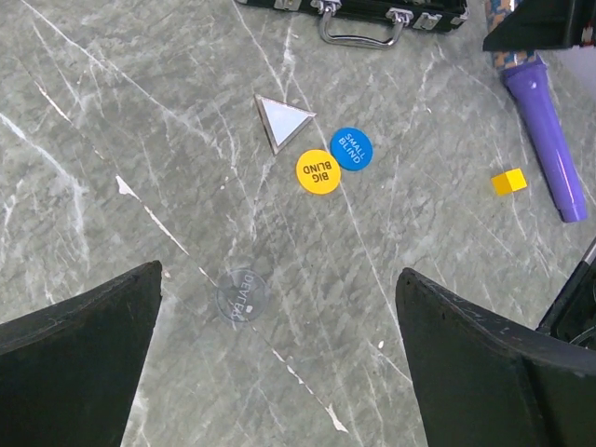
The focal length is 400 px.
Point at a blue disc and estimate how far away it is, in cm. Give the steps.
Pixel: (351, 144)
Endpoints: (335, 133), (367, 165)
Span in pixels = sqrt((367 - 335)**2 + (165 - 133)**2) = 45 px
Actual span ~ 5.0 cm
Distance from the camera = focal length * actual span / span in pixels = 400 * 5.0 / 45 = 44.4 cm
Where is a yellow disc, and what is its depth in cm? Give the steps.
Pixel: (318, 171)
Endpoints: (318, 149), (318, 194)
Span in pixels = 194 - 149 = 45 px
Actual span ~ 5.0 cm
Distance from the camera = focal length * actual span / span in pixels = 400 * 5.0 / 45 = 44.4 cm
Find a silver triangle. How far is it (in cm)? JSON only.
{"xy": [285, 125], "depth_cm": 43.0}
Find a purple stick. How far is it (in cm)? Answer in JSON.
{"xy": [523, 76], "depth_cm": 51.6}
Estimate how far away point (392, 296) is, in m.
0.430
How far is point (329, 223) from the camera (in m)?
0.427
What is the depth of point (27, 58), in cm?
37.3
